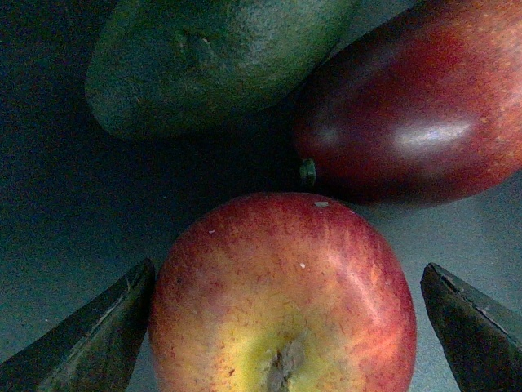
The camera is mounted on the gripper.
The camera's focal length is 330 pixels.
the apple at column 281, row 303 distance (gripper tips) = 1.2 in
